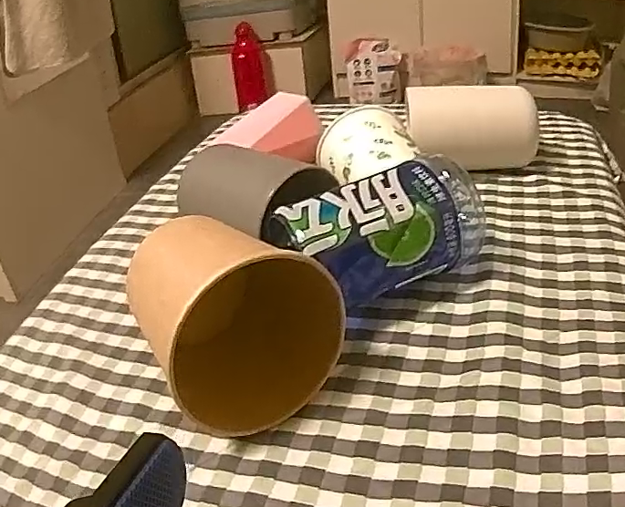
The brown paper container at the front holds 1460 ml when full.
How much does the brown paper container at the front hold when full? 1460 ml
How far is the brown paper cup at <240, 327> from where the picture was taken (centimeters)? approximately 30.8 centimetres
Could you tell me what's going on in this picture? Several cups and similar containers are lying on their sides in a cluster on a checked cloth, with household items in the background.
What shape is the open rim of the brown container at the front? Round
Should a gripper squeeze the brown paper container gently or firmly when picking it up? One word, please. Gently
